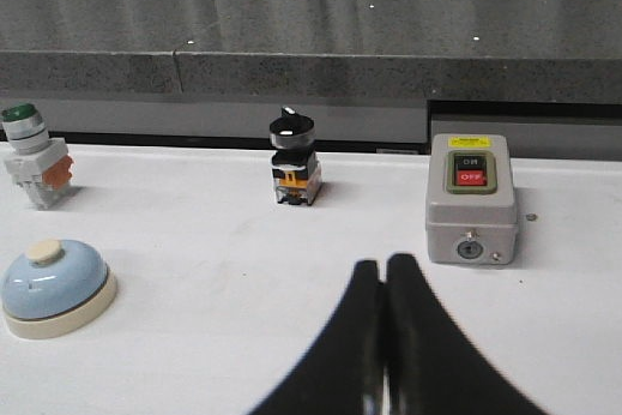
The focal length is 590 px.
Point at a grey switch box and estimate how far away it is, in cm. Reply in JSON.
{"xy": [472, 227], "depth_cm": 37.9}
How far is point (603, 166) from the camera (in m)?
0.507
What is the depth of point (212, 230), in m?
0.447
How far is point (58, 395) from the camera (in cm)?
31.7
